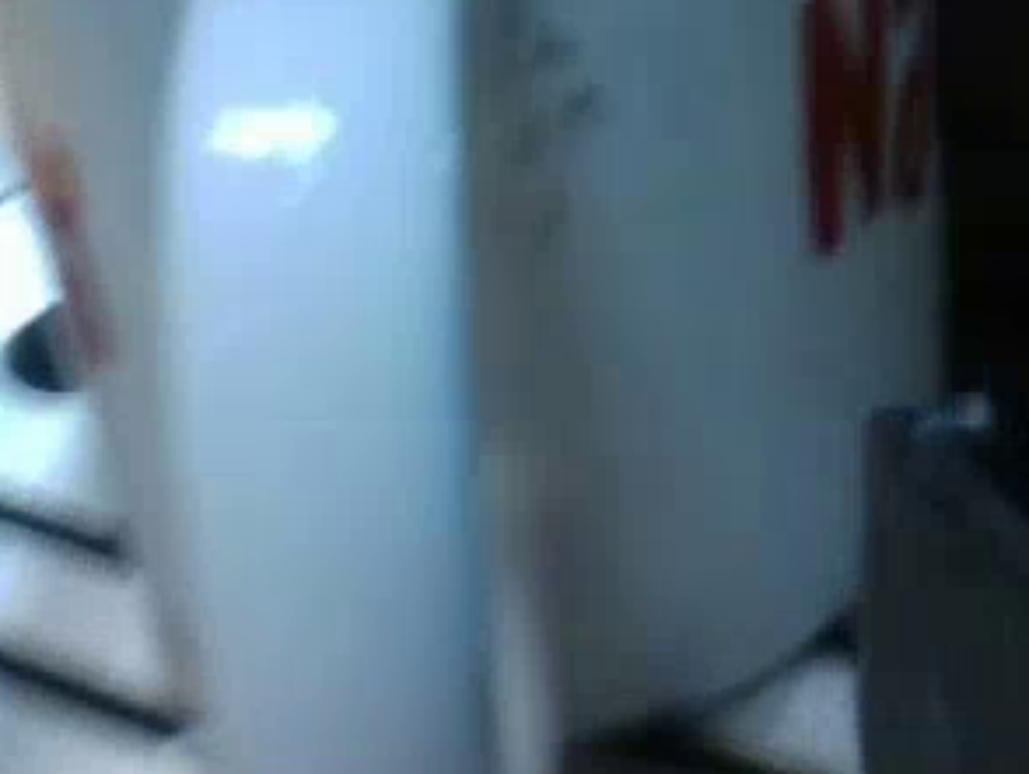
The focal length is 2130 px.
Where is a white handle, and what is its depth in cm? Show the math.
Location: (323, 436)
Edges: (166, 389), (470, 369)
Apparent size = sqrt((470 - 166)^2 + (389 - 369)^2) = 305 px
Real size ≈ 1.7 cm
Depth = focal length * real size / apparent size = 2130 * 1.7 / 305 = 11.9 cm
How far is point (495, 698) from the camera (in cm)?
12.3
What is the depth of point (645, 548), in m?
0.17
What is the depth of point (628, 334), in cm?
15.7
